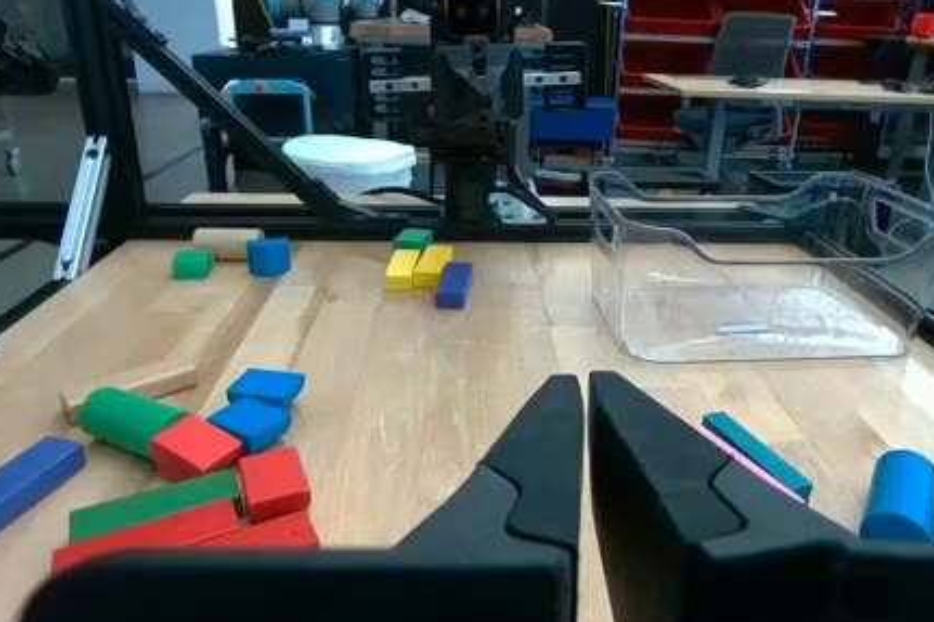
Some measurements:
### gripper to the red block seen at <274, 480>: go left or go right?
Left, as far as I can tell.

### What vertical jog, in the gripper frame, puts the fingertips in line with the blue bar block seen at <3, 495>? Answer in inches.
Go 6.4in down.

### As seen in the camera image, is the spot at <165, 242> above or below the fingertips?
In the camera image, the spot at <165, 242> is above the fingertips.

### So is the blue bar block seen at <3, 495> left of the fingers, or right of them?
Hmm, left.

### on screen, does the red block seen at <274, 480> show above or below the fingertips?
The red block seen at <274, 480> appears below the fingertips in the picture.

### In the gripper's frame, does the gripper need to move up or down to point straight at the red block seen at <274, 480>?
Move down.

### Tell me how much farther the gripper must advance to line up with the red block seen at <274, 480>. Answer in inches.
The red block seen at <274, 480> is 7.7in ahead.

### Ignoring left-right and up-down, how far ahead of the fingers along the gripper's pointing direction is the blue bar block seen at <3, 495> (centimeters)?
About 18.5cm, forward only.

